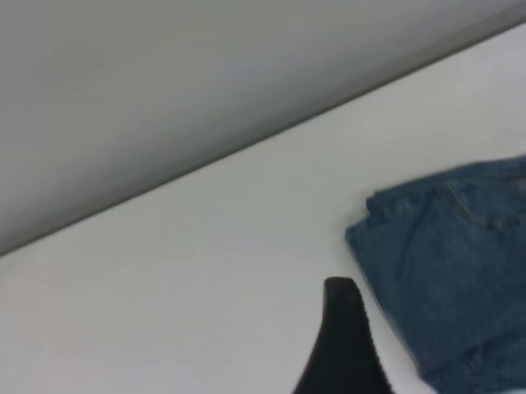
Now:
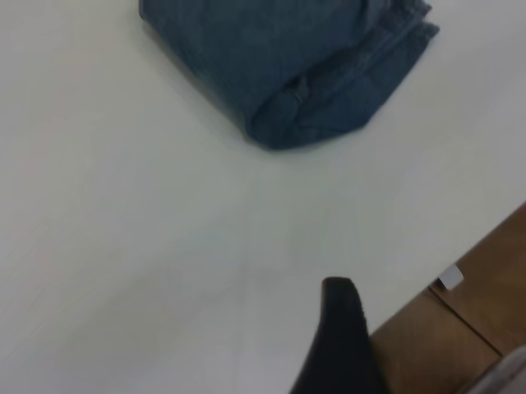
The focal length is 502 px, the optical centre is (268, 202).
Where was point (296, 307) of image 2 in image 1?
out of view
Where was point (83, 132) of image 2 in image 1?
[283, 339]
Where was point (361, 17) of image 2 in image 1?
out of view
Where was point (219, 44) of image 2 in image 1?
[407, 295]
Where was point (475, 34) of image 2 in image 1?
out of view
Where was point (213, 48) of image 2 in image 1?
[401, 297]
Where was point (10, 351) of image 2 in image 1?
out of view
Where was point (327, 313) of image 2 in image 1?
on the gripper
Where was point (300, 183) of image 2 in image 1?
out of view
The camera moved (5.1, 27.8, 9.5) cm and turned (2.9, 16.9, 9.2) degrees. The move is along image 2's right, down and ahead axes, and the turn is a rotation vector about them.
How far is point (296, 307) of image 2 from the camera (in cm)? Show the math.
Same point in image 1: out of view, so can't triangulate
Depth by eye: about 43.1 cm
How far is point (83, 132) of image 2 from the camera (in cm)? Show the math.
Same point in image 1: (283, 339)
Lens distortion: small
Corrected for the turn = (283, 339) rotated by (-2.9, -16.9, -9.2) degrees = (157, 379)
Shift in y = 379 - 132 = 247 px
Pixels from centre = 379 - 202 = 177 px
Depth = (focal length * move down - pixels from centre * move ahead) / shift = (502 * 27.8 - 177 * 9.5) / 247 = (13955.6 - 1681.5) / 247 = 12274.1 / 247 = 49.7 cm
